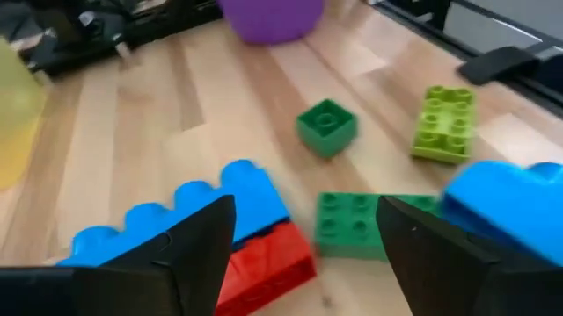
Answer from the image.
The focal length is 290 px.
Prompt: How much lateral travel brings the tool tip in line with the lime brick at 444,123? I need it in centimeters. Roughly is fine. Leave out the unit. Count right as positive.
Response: 9

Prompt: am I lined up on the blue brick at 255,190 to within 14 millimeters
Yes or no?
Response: no

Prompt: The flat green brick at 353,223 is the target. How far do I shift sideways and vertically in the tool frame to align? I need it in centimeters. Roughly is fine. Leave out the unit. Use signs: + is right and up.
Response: [3, -3]

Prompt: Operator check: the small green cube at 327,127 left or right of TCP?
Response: right

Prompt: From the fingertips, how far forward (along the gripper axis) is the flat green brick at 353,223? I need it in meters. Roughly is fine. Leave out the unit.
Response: 0.03

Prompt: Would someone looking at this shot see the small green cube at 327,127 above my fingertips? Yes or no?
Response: yes

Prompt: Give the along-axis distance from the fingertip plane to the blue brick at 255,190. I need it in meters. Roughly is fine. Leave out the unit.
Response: 0.05

